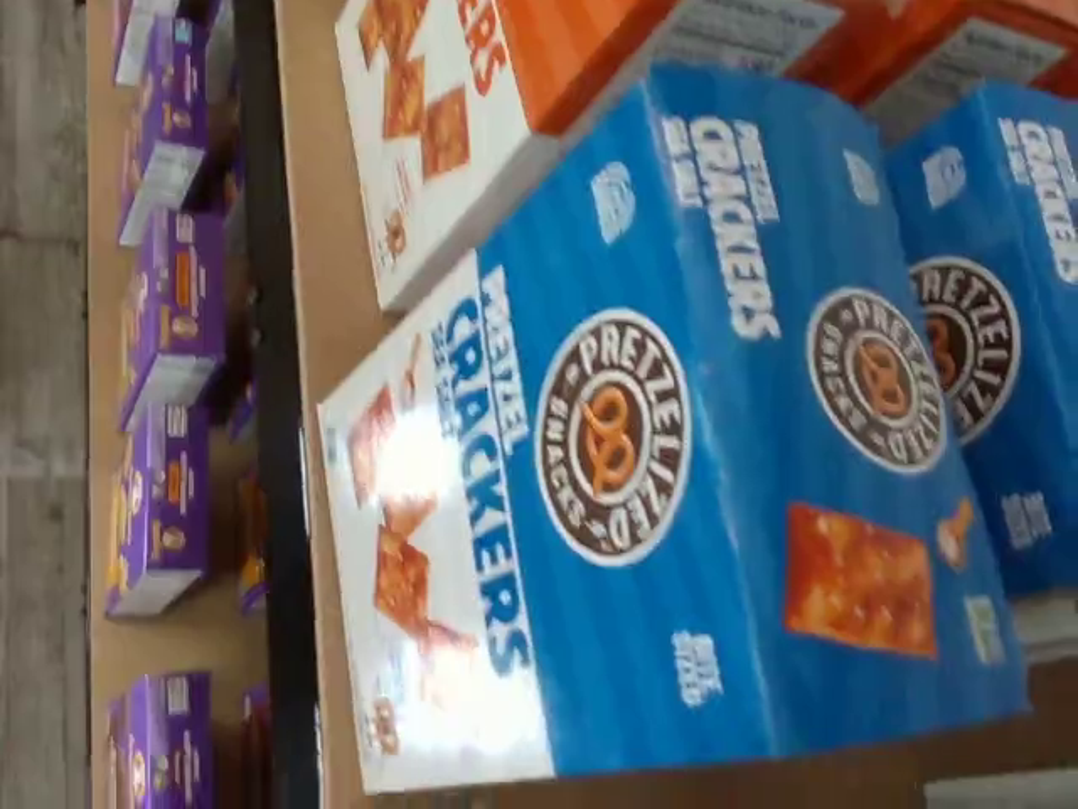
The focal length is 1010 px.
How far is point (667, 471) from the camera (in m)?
0.207
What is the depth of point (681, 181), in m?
0.210
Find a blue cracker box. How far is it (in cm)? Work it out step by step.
Pixel: (661, 523)
Opposite edges: (603, 118), (699, 762)
Span in the image = √((699 − 603)² + (762 − 118)²) = 651 px
Actual span ≈ 13.8 cm
Distance from the camera = focal length × actual span ÷ span in the image = 1010 × 13.8 ÷ 651 = 21.4 cm
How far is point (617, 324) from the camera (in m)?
0.225
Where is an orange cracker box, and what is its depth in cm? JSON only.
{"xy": [469, 93], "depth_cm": 34.0}
